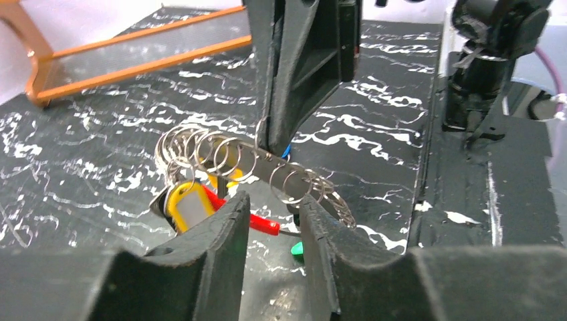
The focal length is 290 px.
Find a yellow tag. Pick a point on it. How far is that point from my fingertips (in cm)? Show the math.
Where the fingertips would meet: at (273, 197), depth ≈ 14.9 cm
Yellow tag: at (190, 208), depth ≈ 16.6 cm
Ahead = object depth - fingertip depth = 16.6 - 14.9 = 1.7 cm
Right of the fingertips ≈ -4.8 cm
Down from the fingertips ≈ 0.8 cm
Straight-line distance = sqrt(ahead^2 + right^2 + down^2) = sqrt(1.7^2 + (-4.8)^2 + 0.8^2) = 5.2 cm
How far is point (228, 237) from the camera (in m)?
0.09
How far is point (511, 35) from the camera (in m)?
0.32
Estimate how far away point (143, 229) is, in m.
0.31
